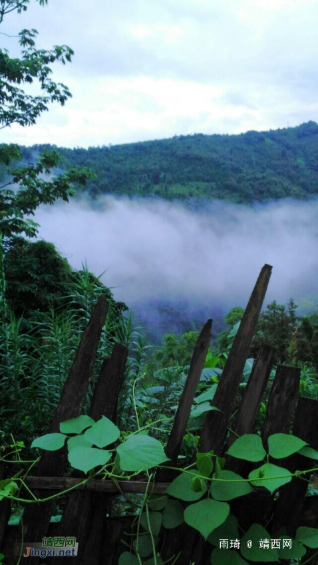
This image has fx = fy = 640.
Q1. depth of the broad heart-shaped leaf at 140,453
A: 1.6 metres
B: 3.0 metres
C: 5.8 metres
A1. A

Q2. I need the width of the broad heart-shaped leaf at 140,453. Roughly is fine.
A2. 0.1 metres.

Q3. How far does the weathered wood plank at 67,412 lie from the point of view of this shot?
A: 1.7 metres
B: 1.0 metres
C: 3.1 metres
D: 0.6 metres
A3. A

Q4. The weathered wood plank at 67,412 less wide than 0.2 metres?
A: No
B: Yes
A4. B

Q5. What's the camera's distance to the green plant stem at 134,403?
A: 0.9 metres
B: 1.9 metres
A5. B

